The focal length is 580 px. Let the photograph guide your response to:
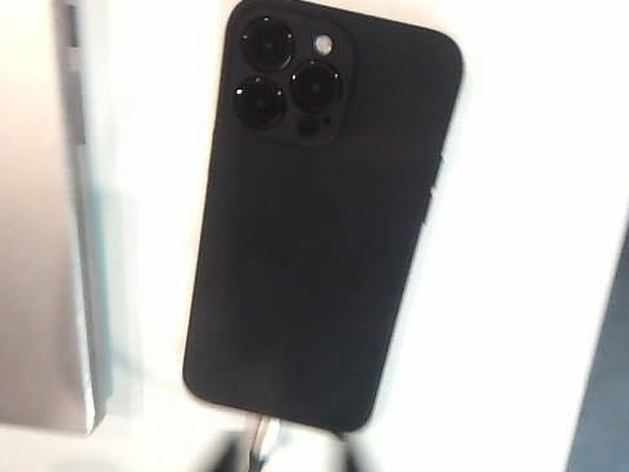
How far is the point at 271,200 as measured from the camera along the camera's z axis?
0.21 metres

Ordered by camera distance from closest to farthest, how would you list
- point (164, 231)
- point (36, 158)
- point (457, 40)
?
point (457, 40) → point (36, 158) → point (164, 231)

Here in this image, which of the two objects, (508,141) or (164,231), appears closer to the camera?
(508,141)

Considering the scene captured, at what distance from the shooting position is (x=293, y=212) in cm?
20.7

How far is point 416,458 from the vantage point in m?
0.25

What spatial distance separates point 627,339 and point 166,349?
182mm

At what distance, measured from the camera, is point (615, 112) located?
185 millimetres

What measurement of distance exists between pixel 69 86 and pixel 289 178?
79 millimetres

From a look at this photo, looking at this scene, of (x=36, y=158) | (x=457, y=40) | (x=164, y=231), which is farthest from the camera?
(x=164, y=231)

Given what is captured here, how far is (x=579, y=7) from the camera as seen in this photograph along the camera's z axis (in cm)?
17.6

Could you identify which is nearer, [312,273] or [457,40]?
[457,40]

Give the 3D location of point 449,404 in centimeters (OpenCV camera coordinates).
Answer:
(5.5, 6.8, 23.5)

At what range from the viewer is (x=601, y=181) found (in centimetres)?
19.4

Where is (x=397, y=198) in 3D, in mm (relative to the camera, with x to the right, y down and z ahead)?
(29, -13, 200)

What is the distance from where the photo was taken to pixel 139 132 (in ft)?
0.71

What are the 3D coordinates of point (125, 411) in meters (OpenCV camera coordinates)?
(-0.083, 0.077, 0.264)

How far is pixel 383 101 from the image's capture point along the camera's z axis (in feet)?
0.62

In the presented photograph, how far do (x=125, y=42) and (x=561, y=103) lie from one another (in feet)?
0.49

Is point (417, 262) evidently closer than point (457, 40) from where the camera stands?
No

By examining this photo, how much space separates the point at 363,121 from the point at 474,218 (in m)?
0.05

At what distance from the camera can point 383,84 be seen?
0.19m

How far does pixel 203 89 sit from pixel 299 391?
0.401 feet

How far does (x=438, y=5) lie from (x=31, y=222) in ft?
0.52
